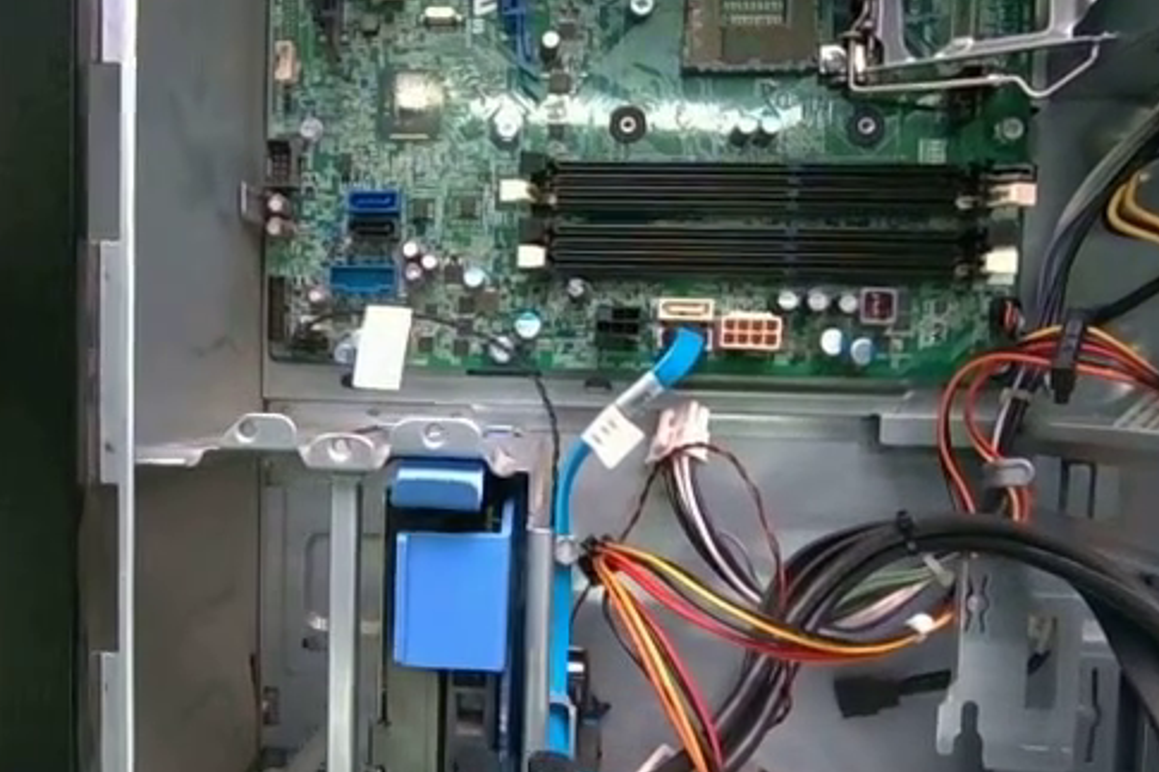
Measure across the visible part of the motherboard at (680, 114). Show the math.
Actual size ~ 24.9 cm
Opposite edges: (271, 114), (1031, 114)
Size in the image = 1031 - 271 = 760 px
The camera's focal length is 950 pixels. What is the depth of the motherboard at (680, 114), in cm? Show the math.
Distance from the camera = focal length * actual size / size in the image = 950 * 24.9 / 760 = 31.1 cm
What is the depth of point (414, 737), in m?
0.189
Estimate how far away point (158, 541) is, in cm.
24.8
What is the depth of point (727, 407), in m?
0.324
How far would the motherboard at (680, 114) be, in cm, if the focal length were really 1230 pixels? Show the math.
Distance from the camera = focal length * actual size / size in the image = 1230 * 24.9 / 760 = 40.3 cm
